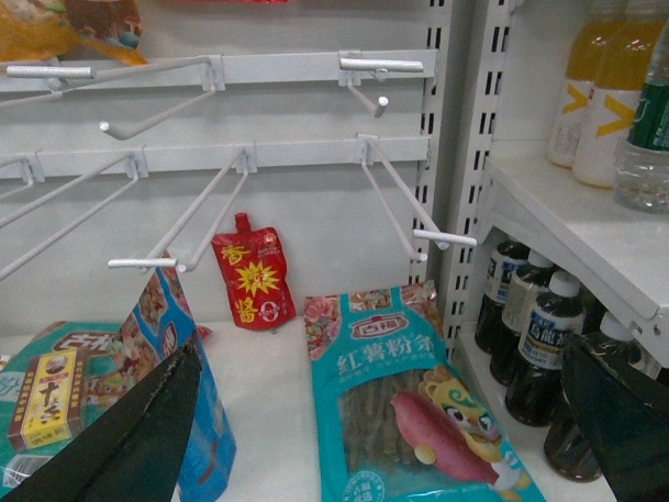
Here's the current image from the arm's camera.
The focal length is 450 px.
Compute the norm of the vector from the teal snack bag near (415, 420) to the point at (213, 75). 42.2 cm
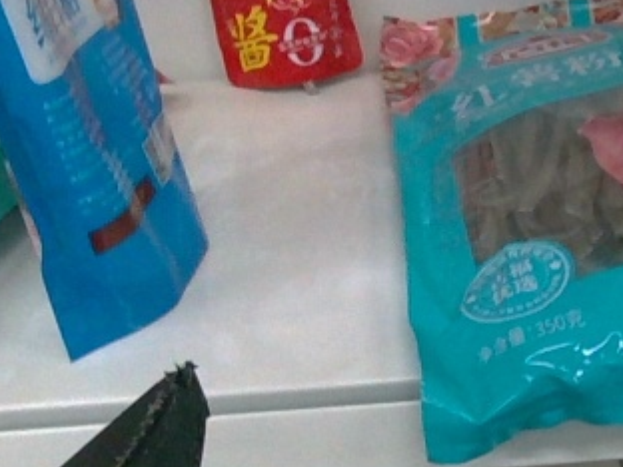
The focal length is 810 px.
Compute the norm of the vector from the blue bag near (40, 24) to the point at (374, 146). 22.7 cm
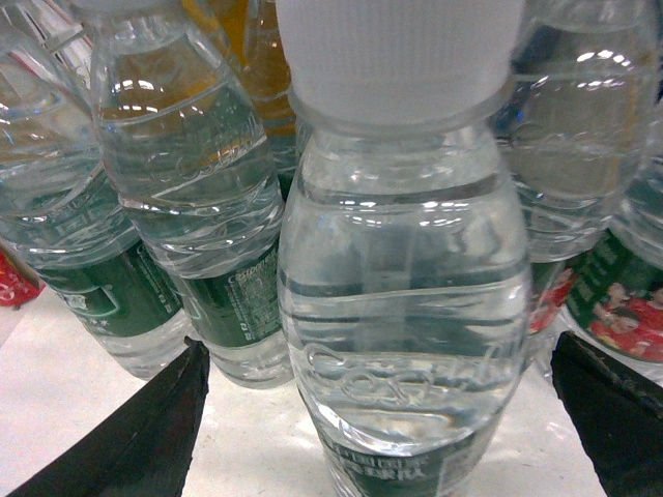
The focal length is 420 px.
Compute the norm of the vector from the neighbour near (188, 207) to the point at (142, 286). 7.2 cm
